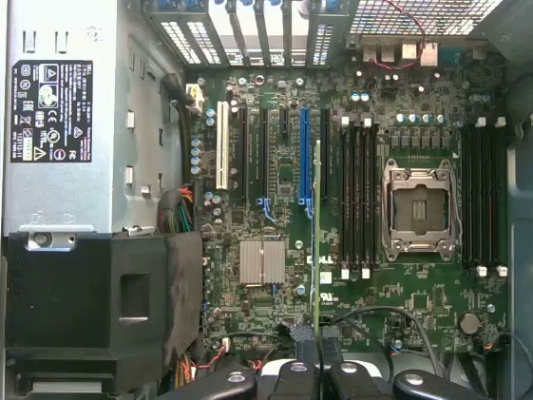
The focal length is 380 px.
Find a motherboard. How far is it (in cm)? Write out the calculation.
Location: (409, 140)
Edges: (198, 209), (505, 198)
Size in the image = sqrt((505 - 198)^2 + (209 - 198)^2) = 307 px
Physical size ≈ 30.9 cm
Distance from the camera = focal length * physical size / size in the image = 380 * 30.9 / 307 = 38.2 cm
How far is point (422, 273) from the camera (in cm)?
37.4
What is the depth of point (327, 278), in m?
0.374
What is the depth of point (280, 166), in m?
0.378
